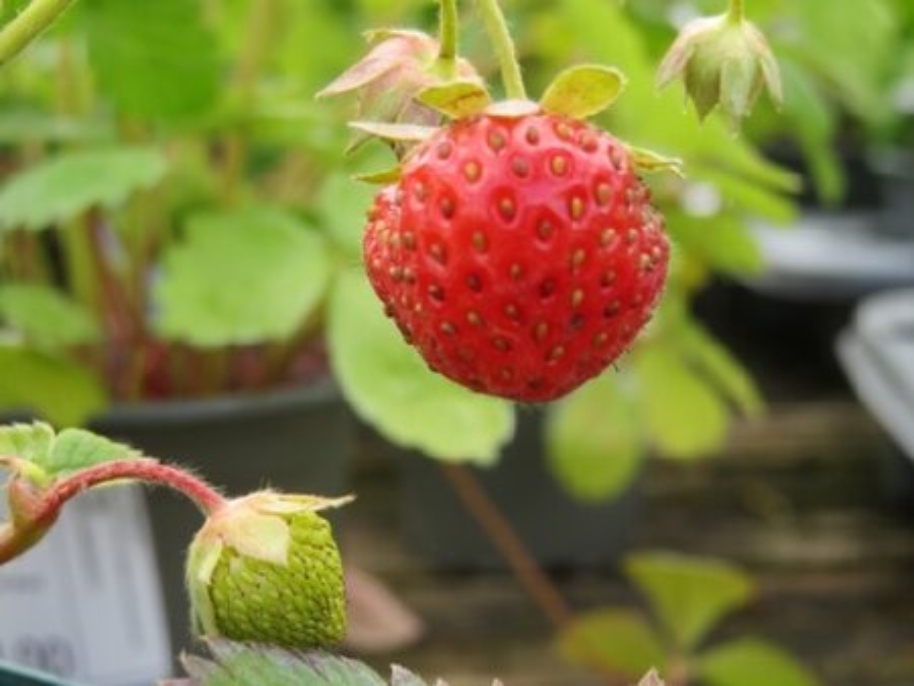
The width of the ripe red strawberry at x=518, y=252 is 3cm.
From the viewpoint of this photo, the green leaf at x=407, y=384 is 47cm away.
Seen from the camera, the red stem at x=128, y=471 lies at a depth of 29cm.
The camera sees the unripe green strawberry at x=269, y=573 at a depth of 29cm.
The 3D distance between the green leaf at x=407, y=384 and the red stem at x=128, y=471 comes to 18cm.
